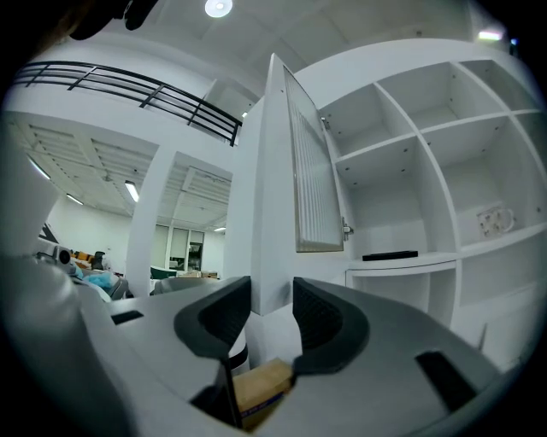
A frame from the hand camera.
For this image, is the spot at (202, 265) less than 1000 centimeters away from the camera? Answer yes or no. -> yes
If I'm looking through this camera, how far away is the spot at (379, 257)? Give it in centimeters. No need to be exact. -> 29 centimeters
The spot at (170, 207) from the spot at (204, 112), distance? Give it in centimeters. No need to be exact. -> 282 centimeters
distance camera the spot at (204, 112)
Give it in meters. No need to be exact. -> 1.78 meters
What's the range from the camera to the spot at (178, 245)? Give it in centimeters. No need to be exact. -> 507 centimeters
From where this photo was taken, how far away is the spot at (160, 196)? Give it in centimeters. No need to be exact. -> 106 centimeters
